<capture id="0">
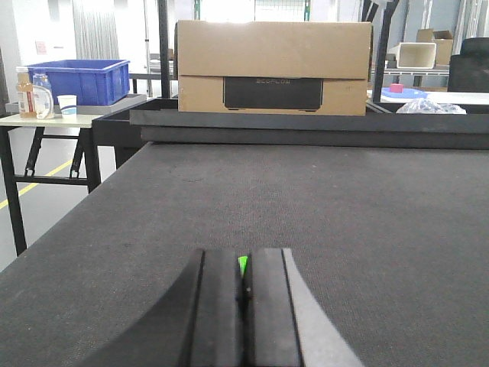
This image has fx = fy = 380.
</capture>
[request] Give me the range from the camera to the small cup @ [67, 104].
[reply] 166.5cm
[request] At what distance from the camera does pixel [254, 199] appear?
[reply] 60.8cm
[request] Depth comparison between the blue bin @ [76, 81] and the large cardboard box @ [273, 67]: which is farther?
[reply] The blue bin
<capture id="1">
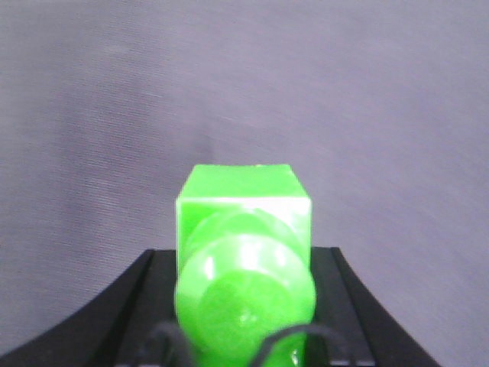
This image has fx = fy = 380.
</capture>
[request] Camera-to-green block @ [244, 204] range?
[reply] 9.3cm
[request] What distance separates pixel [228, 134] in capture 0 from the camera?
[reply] 94.0cm
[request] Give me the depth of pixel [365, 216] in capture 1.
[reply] 22.5cm
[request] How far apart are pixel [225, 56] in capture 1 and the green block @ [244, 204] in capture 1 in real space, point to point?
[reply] 16.9cm
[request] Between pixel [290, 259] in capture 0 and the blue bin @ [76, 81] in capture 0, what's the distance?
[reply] 175.6cm
